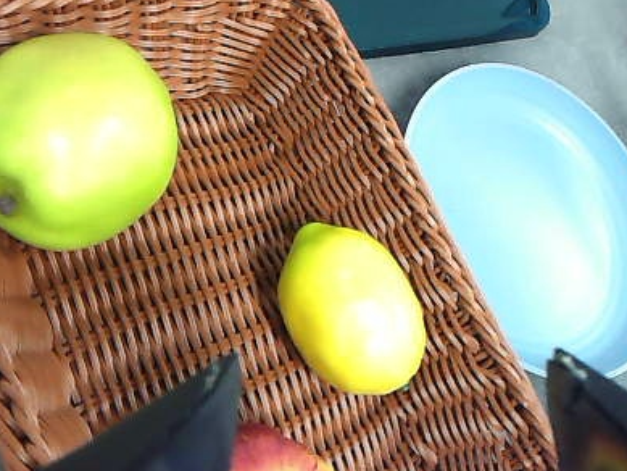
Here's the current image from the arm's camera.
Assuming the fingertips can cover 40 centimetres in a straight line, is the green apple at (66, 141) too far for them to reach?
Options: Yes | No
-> No
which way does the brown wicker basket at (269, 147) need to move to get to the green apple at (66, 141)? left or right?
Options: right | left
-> left
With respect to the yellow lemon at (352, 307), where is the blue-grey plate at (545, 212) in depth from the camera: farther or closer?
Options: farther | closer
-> farther
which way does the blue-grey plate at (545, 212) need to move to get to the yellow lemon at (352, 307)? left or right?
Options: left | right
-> left
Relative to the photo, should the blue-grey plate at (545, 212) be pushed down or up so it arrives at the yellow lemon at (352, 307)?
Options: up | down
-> down
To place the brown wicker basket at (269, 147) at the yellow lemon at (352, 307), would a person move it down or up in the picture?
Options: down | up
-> down
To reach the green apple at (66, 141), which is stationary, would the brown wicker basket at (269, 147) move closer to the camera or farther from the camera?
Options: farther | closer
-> closer
